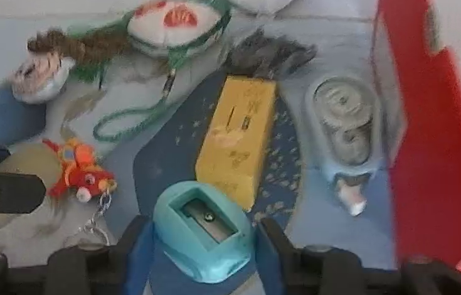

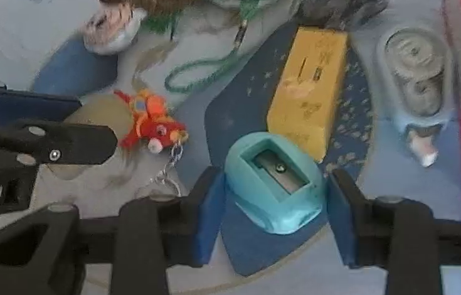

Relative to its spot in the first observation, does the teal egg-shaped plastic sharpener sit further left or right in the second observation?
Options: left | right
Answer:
right
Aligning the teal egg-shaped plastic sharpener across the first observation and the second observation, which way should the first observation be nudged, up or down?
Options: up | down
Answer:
up
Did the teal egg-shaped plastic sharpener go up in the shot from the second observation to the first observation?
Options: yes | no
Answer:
no
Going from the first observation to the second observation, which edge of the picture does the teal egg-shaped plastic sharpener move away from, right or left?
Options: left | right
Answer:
left
